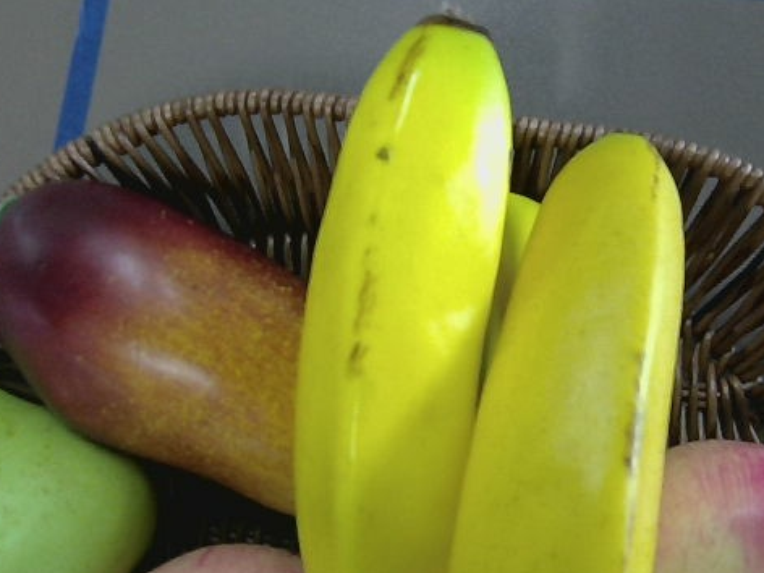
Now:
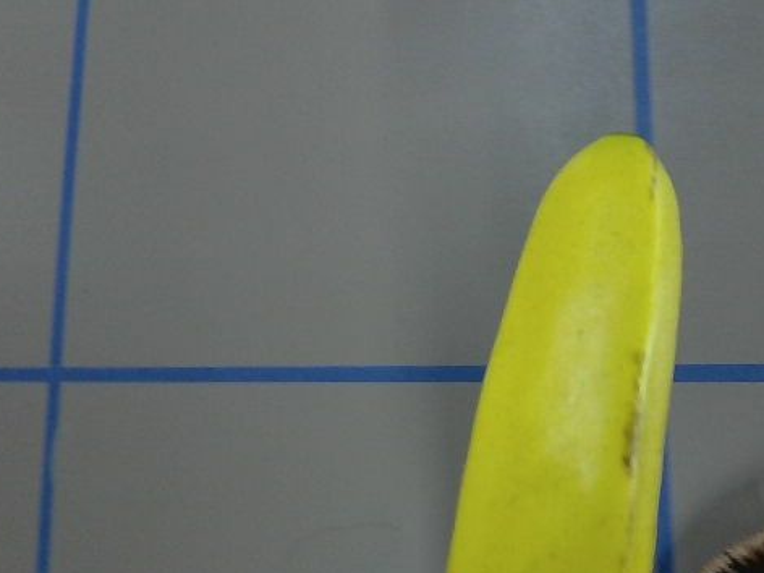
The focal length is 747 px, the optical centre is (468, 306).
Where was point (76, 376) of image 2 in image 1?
out of view
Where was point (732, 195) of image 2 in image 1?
out of view
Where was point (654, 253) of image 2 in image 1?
moved
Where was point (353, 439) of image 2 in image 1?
out of view
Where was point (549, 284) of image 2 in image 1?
moved
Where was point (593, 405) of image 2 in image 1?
moved
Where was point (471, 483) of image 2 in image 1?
moved
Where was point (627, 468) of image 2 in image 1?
moved
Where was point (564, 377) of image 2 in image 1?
moved
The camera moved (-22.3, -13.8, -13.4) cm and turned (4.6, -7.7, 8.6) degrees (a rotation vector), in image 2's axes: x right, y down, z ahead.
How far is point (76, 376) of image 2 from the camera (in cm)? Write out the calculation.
Match in image 1: out of view, so can't triangulate
Estimated depth ≈ 51.4 cm
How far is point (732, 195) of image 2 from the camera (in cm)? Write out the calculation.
Match in image 1: out of view, so can't triangulate
Estimated depth ≈ 43.4 cm
